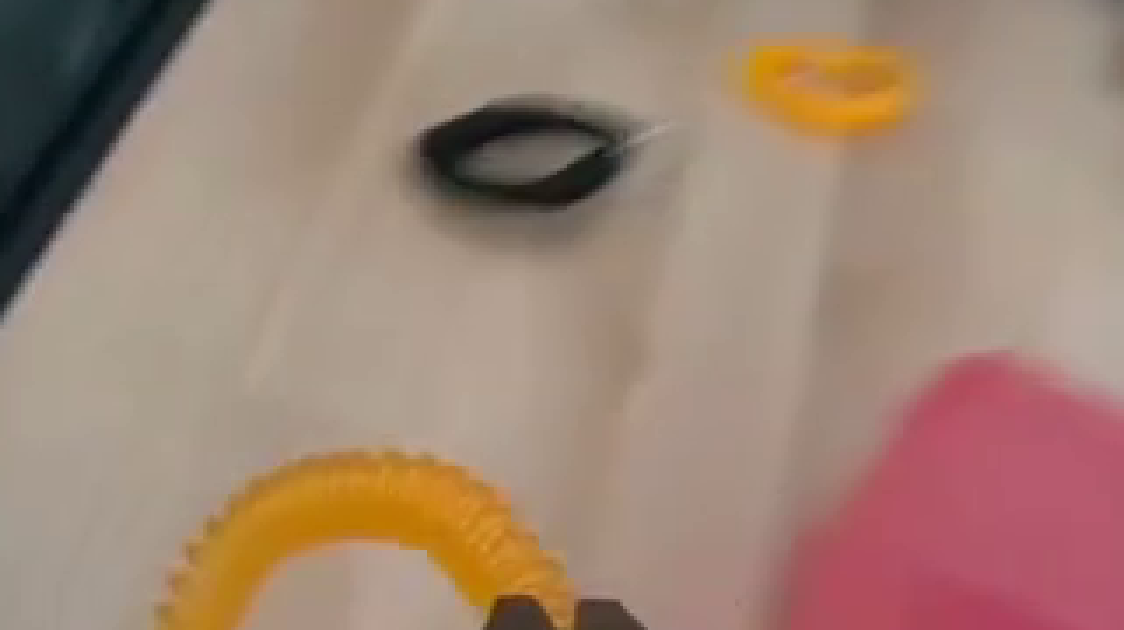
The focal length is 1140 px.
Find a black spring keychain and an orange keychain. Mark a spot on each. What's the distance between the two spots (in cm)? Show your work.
Black spring keychain: at (460, 148), depth ≈ 30.8 cm
Orange keychain: at (831, 85), depth ≈ 35.8 cm
Offset in the image plane ≈ 12.3 cm
Depth offset = 35.8 − 30.8 = 5.0 cm
Straight-line distance = √(offset in the image plane² + depth offset²) = √(12.3² + 5.0²) = 13.3 cm
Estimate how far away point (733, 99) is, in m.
0.351
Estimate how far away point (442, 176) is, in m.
0.304
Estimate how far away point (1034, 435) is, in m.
0.233
